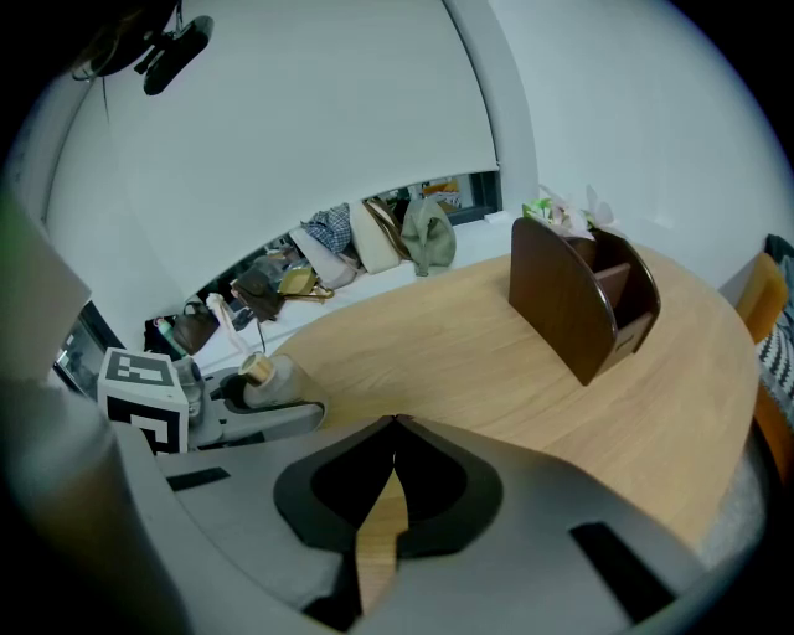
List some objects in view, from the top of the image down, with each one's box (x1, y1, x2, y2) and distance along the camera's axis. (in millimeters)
1. green bag: [402, 198, 457, 277], 526 mm
2. white bag: [349, 201, 401, 274], 613 mm
3. blue checkered bag: [301, 203, 351, 253], 552 mm
4. white bag: [289, 228, 356, 289], 611 mm
5. dark brown bag: [232, 267, 284, 322], 593 mm

